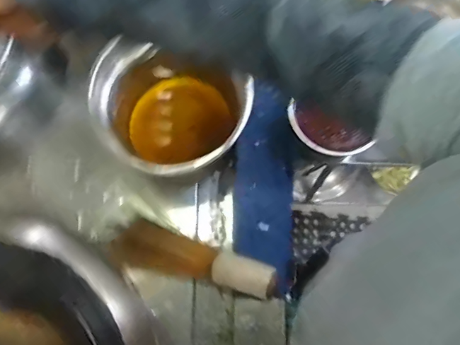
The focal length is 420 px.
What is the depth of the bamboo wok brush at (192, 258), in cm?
68.2
